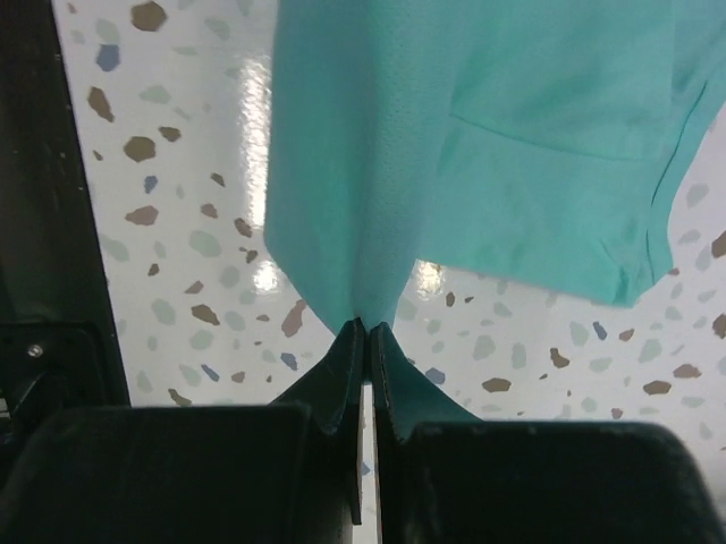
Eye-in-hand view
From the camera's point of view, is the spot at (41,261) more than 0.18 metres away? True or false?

true

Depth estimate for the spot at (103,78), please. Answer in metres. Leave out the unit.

0.247

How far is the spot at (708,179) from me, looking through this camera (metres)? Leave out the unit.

0.271

